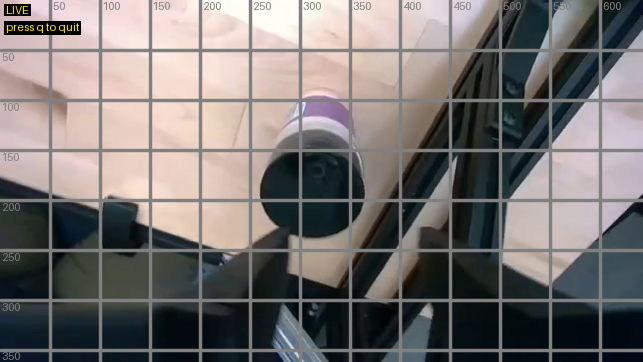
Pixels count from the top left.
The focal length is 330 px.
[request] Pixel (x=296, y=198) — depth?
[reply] approx. 5.5 in
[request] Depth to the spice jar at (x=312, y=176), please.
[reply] approx. 5.3 in
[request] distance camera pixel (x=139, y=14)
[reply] approx. 8.2 in
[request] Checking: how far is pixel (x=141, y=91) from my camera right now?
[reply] approx. 9.1 in
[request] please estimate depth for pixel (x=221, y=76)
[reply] approx. 8.8 in
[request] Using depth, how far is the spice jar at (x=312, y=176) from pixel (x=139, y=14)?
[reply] approx. 6.8 in
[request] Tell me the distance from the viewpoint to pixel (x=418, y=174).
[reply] approx. 9.3 in
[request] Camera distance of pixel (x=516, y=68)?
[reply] approx. 6.9 in
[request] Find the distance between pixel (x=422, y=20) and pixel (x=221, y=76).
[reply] approx. 5.4 in
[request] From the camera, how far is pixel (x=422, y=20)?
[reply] approx. 8.0 in
